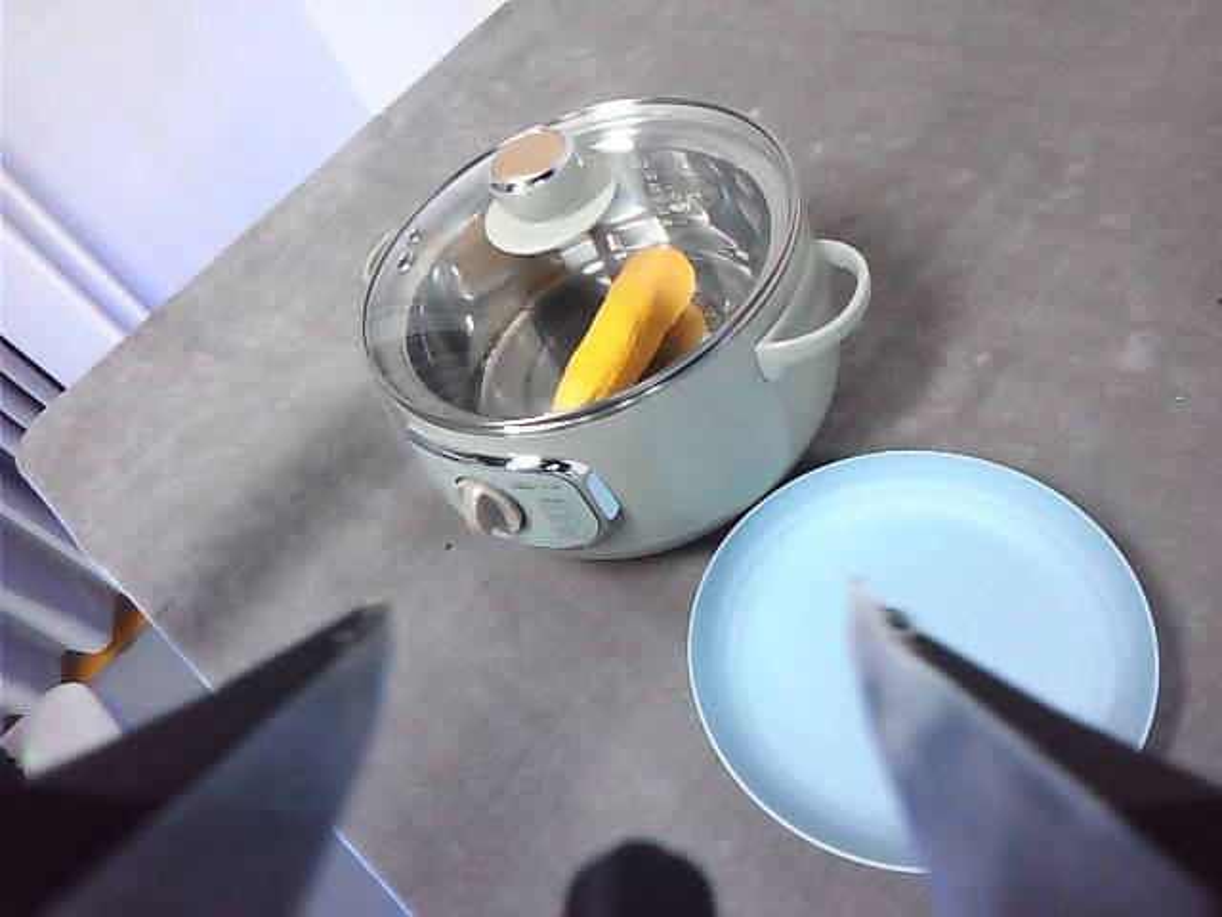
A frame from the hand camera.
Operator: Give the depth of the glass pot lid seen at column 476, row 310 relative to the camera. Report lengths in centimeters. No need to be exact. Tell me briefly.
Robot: About 51 cm.
